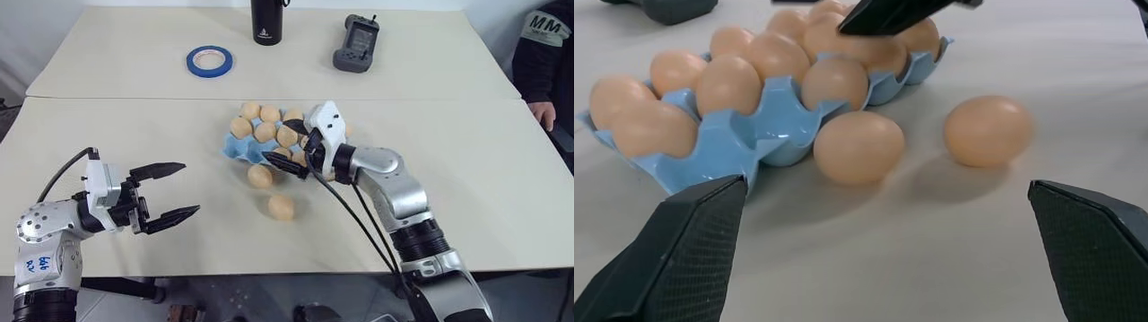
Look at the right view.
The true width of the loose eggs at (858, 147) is 4.8 centimetres.
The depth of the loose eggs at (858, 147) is 21.1 centimetres.
